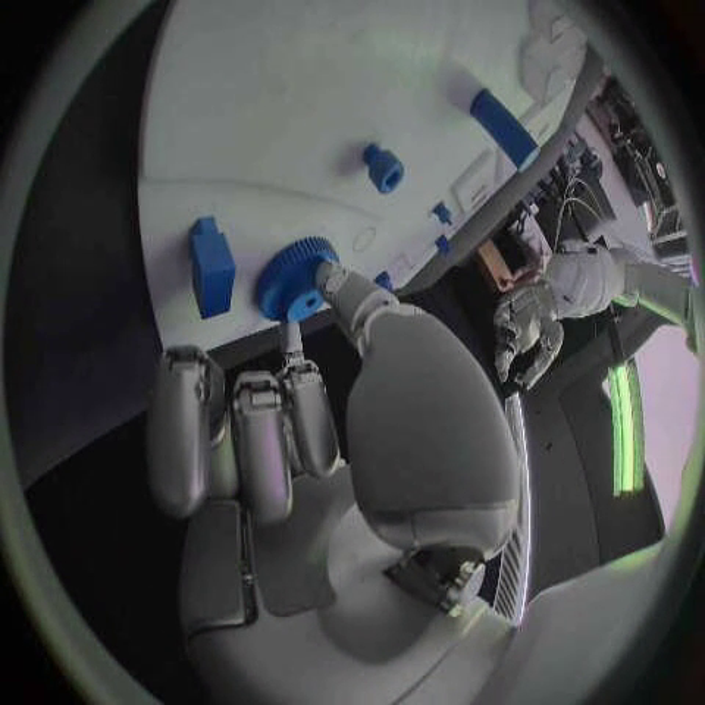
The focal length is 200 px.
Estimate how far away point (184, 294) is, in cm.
8.0
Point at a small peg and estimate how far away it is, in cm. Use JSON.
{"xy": [384, 168], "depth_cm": 6.2}
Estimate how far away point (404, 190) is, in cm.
12.4
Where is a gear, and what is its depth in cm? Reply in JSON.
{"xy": [298, 281], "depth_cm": 11.6}
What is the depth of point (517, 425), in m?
2.065
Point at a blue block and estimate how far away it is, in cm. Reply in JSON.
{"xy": [212, 266], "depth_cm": 5.4}
